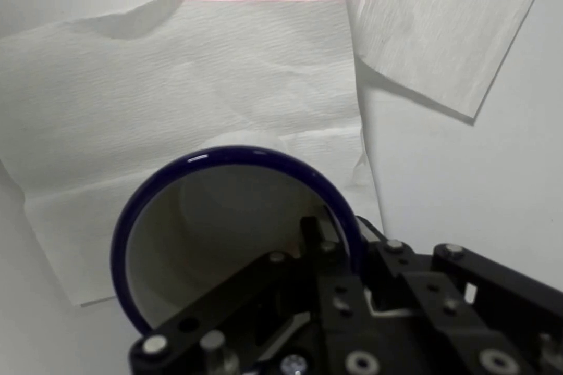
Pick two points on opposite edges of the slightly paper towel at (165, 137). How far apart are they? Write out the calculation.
Physical size ≈ 19.9 cm
Edge pixels: (12, 177), (355, 89)
Size in the image = √((355 - 12)² + (177 - 89)²) = 354 px
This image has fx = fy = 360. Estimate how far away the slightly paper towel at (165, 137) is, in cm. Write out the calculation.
Distance = focal length · physical size / size in the image = 360 · 19.9 / 354 = 20.2 cm
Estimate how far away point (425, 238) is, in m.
0.221
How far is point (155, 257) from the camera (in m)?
0.172
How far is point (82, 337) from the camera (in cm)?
23.5
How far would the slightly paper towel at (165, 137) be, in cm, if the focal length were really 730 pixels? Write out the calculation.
Distance = focal length · physical size / size in the image = 730 · 19.9 / 354 = 41.0 cm
